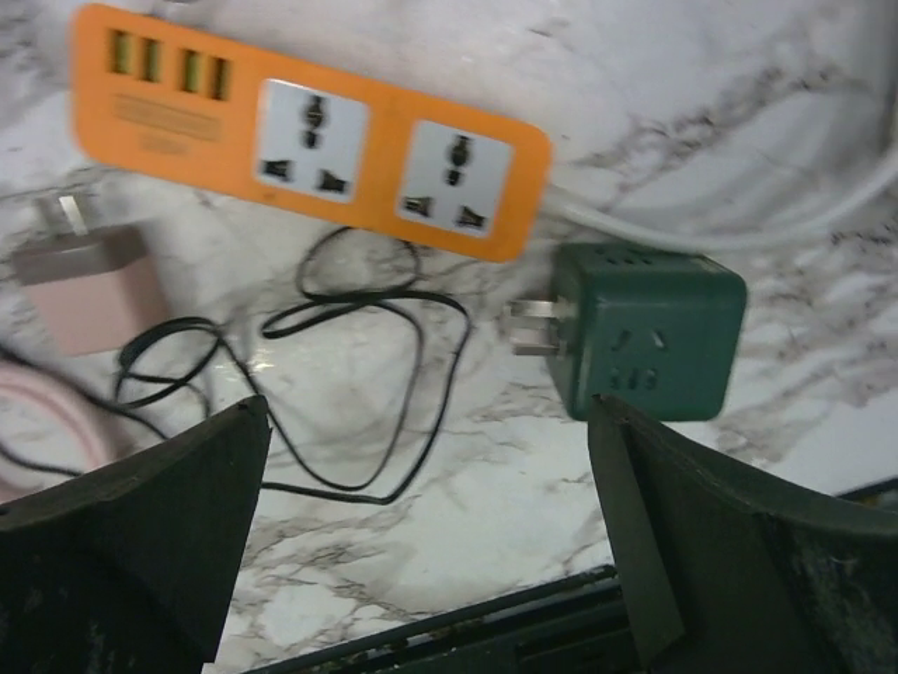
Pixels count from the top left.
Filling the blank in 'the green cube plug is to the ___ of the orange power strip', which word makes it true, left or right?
right
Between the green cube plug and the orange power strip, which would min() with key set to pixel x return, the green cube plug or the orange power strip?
the orange power strip
